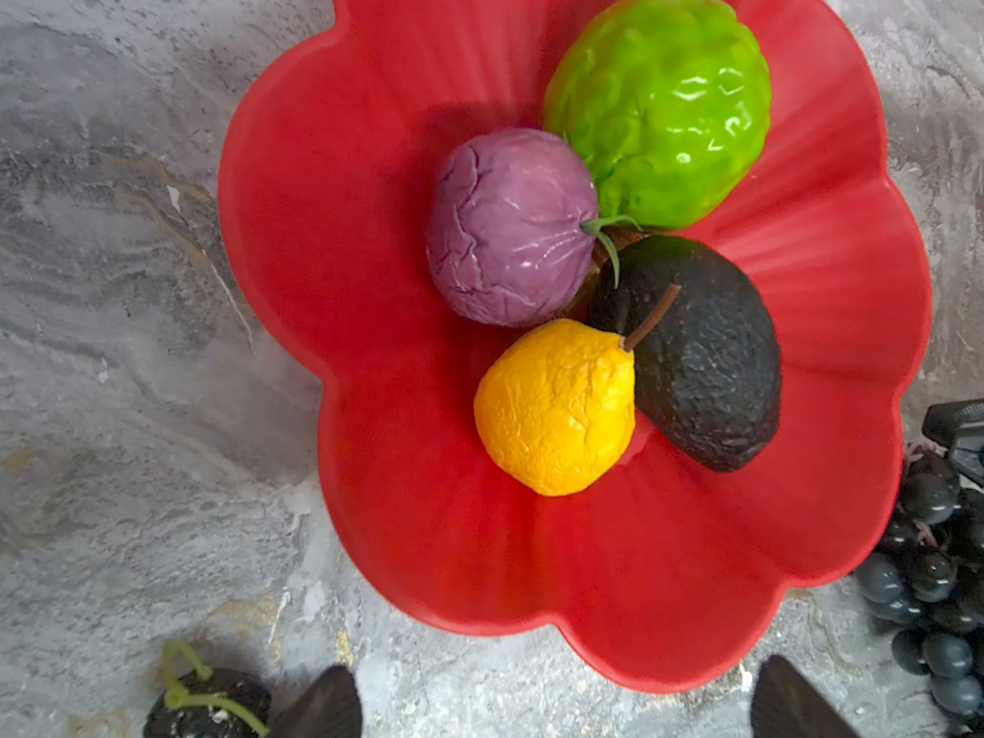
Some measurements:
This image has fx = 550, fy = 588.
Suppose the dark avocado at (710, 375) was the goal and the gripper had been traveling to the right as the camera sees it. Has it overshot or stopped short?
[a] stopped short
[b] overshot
a

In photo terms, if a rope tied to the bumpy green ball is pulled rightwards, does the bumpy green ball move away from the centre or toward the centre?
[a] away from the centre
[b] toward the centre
a

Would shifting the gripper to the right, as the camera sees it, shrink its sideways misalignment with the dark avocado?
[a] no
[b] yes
b

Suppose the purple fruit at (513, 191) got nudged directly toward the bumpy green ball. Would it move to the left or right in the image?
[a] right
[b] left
a

